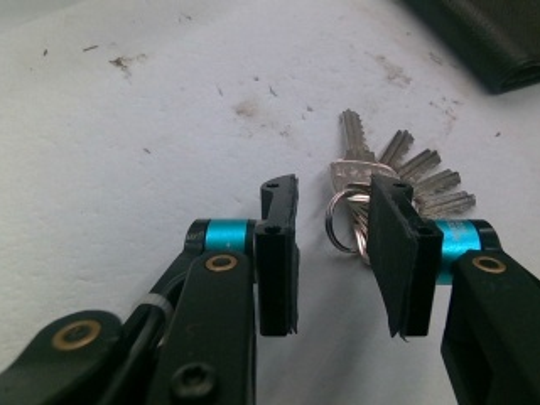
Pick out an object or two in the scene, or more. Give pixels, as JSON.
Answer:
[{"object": "key ring", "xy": [340, 221]}]

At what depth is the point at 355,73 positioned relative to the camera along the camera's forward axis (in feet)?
0.53

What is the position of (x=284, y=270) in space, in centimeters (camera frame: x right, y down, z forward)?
(0.3, 1.3, 7.2)

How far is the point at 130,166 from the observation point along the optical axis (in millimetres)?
121

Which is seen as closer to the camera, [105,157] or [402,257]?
[402,257]

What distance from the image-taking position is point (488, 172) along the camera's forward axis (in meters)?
0.14

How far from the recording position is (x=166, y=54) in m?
0.15

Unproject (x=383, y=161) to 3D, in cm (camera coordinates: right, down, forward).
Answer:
(4.2, -1.5, 13.1)

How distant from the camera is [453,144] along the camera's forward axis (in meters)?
0.15

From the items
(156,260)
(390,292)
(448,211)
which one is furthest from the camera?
(448,211)

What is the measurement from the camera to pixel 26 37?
0.14 m

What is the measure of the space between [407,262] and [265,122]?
8.6 cm

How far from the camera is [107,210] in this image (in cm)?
11.2

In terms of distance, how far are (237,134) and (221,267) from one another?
74mm

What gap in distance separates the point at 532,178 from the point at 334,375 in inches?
4.71

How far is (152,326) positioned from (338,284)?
2.42 inches

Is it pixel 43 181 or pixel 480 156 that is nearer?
pixel 43 181

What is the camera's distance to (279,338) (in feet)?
0.33
